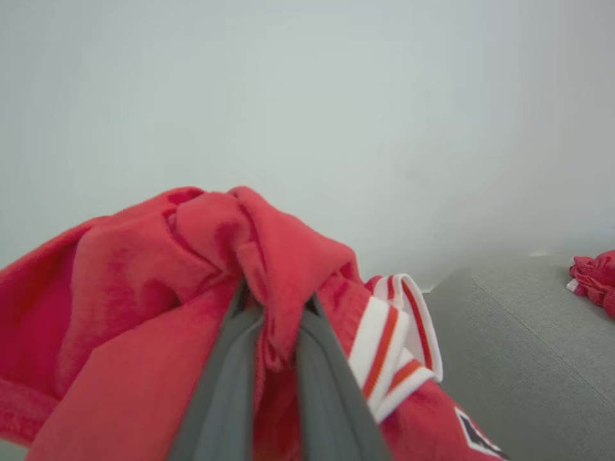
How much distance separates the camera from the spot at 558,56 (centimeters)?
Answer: 72.6 cm
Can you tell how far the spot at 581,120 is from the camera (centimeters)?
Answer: 83.8 cm
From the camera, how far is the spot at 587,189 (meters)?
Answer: 0.977 m
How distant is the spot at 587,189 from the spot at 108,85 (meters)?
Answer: 1.239 m
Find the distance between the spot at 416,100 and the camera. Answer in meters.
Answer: 0.669 m
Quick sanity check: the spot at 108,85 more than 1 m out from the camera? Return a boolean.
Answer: False
